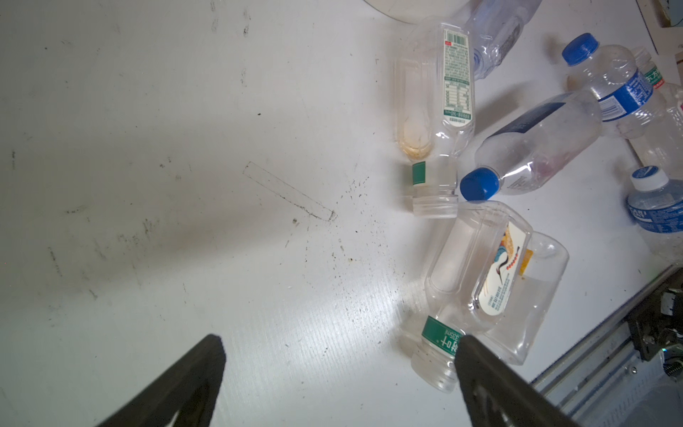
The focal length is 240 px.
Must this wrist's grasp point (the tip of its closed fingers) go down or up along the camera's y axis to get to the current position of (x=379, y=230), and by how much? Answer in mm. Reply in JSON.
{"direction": "up", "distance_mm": 34}

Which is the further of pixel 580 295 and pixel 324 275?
pixel 580 295

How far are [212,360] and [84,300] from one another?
14.9 centimetres

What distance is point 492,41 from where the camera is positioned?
233 millimetres

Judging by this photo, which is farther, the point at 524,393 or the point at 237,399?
the point at 237,399

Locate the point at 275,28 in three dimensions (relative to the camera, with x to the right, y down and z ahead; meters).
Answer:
(-0.058, -0.154, 0.212)

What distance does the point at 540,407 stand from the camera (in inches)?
2.39

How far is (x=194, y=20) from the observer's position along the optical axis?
193mm

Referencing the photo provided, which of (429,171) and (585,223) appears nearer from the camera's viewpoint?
(429,171)

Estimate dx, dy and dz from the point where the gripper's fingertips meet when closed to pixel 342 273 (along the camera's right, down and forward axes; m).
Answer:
(0.002, 0.002, 0.126)

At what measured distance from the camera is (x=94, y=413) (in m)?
0.16

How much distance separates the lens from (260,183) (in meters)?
0.20

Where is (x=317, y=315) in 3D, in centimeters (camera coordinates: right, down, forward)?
(-2.1, 8.6, 21.2)

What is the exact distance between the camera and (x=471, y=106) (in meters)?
0.21

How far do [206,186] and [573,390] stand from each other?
1.614ft

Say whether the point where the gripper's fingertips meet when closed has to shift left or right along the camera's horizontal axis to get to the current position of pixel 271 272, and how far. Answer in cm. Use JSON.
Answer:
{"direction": "left", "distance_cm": 5.8}

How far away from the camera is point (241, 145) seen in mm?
199

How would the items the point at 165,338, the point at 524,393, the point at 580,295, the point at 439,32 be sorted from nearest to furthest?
the point at 524,393 → the point at 165,338 → the point at 439,32 → the point at 580,295

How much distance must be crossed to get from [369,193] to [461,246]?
97 millimetres

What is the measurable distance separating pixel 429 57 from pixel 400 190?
112 millimetres

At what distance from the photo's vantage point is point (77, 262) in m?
0.16

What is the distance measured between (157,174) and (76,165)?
1.87 inches

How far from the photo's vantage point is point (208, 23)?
0.642 feet

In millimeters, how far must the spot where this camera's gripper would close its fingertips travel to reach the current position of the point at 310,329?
126

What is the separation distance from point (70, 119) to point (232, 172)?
107 mm

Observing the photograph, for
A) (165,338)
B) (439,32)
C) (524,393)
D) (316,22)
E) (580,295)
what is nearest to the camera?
(524,393)

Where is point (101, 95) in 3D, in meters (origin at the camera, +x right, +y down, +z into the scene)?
(-0.172, -0.079, 0.171)
